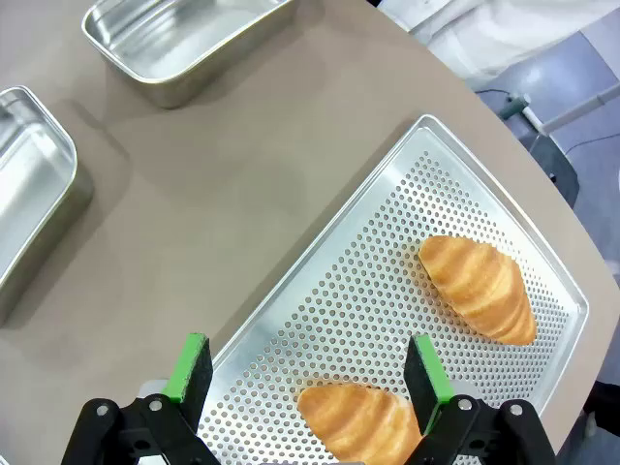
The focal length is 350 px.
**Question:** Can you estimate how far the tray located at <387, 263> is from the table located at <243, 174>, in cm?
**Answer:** 13.6 centimeters

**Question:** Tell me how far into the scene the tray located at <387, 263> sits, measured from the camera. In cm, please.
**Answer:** 28.2 centimeters

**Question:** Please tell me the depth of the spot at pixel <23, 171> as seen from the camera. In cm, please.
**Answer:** 22.4 centimeters

